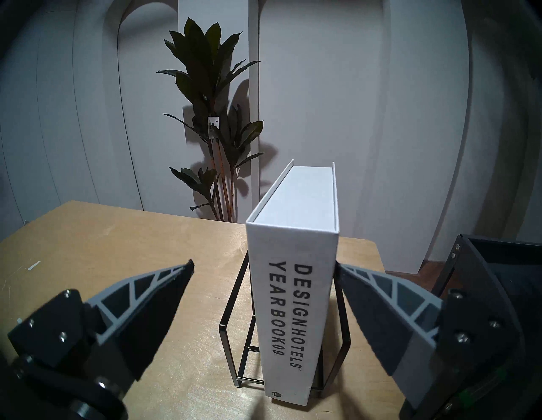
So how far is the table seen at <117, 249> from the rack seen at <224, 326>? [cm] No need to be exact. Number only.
47

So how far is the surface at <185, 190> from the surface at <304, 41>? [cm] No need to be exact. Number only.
149

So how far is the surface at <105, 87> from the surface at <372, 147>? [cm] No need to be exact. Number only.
215

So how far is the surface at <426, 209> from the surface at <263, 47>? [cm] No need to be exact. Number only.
150

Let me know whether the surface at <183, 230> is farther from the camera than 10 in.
yes

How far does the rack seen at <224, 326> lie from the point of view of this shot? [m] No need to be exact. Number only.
0.18

